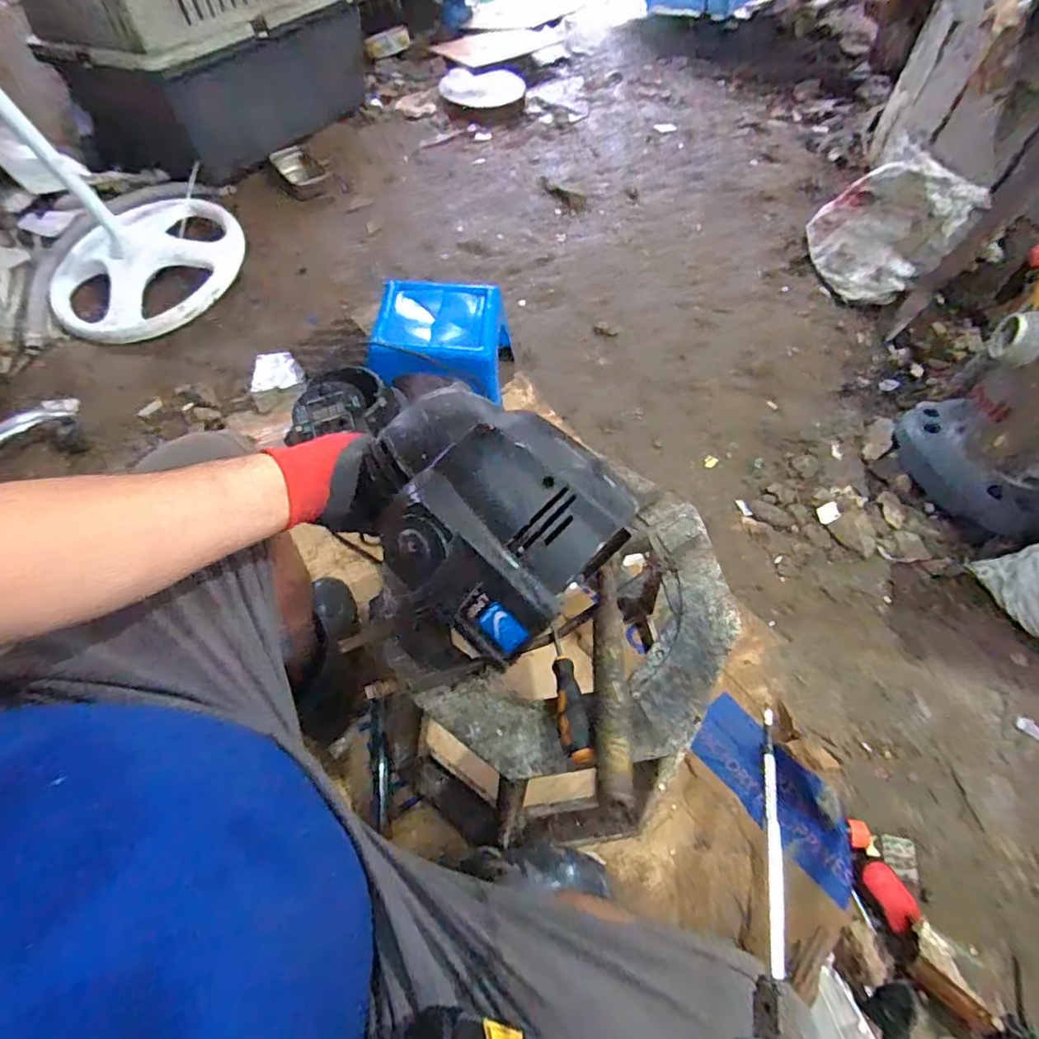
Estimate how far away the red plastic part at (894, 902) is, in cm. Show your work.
Opposite edges: (866, 862), (912, 928)
Physical span: about 11.0 cm
Apparent span = sqrt((912 - 866)^2 + (928 - 862)^2) = 80 px
Focal length: about 550 px
Distance = focal length * physical span / apparent span = 550 * 11.0 / 80 = 75.6 cm
